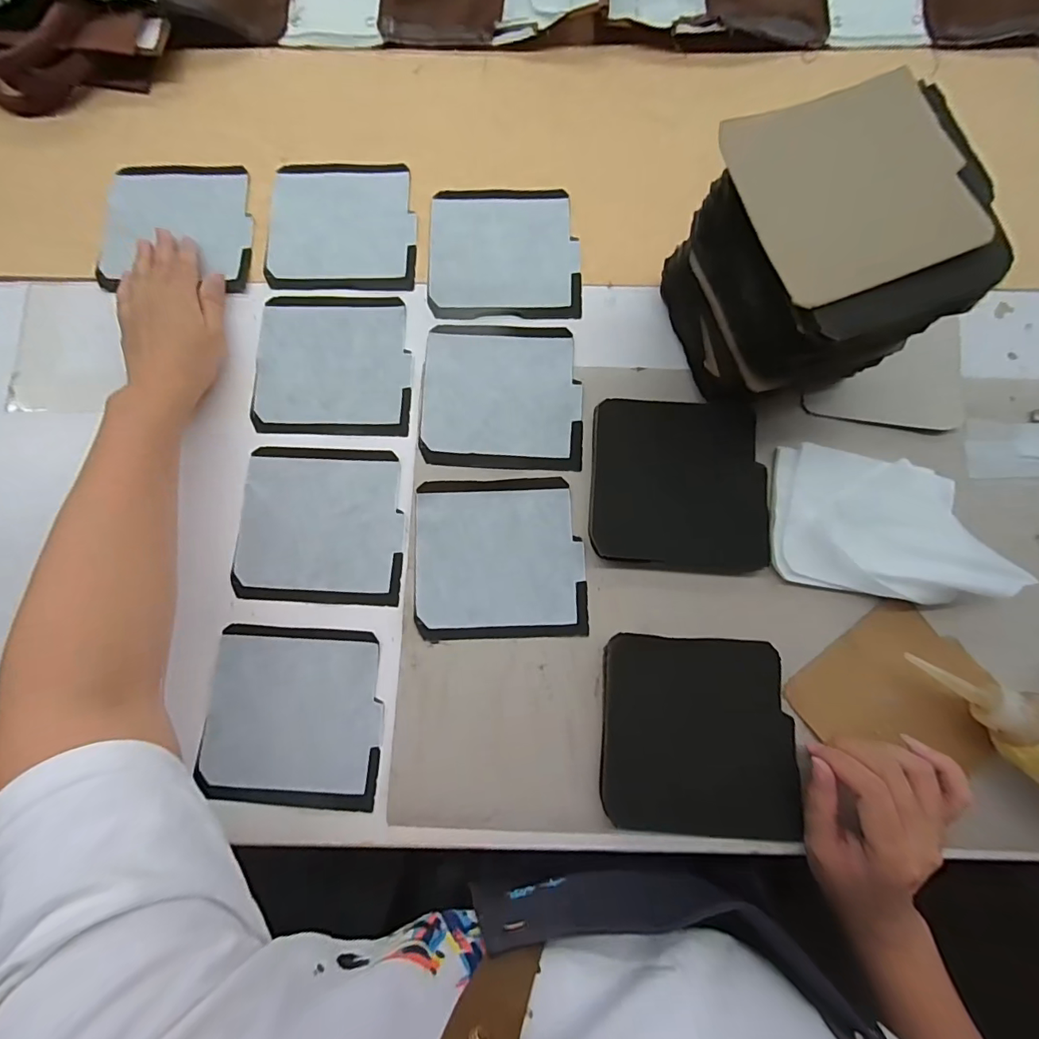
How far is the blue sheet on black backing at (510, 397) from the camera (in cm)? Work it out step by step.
Endpoints: (420, 397), (582, 397)
Actual size ≈ 13.8 cm
Apparent size = 582 - 420 = 162 px
Focal length ≈ 480 px
Distance from the camera = focal length × actual size / apparent size = 480 × 13.8 / 162 = 40.9 cm
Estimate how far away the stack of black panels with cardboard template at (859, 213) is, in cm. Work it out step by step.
Endpoints: (660, 288), (994, 187)
Actual size ≈ 25.3 cm
Apparent size = √((994 - 660)² + (288 - 187)²) = 349 px
Distance from the camera = focal length × actual size / apparent size = 480 × 25.3 / 349 = 34.8 cm
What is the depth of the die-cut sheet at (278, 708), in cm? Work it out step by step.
Endpoints: (204, 722), (383, 722)
Actual size ≈ 13.7 cm
Apparent size = 383 - 204 = 179 px
Distance from the camera = focal length × actual size / apparent size = 480 × 13.7 / 179 = 36.7 cm
